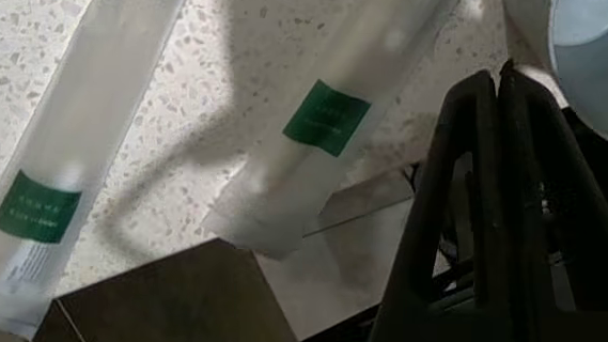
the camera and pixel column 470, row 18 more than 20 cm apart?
yes
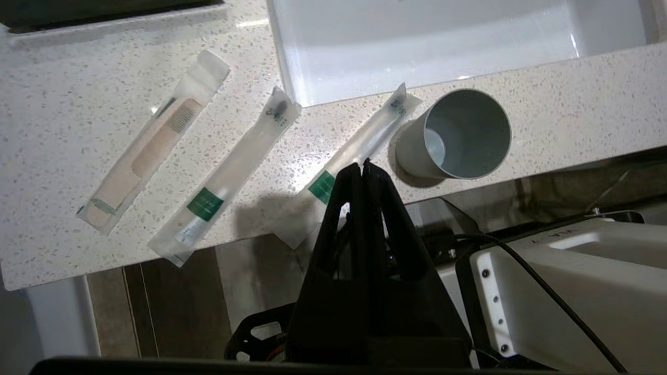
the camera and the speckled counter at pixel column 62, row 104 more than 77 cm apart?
no
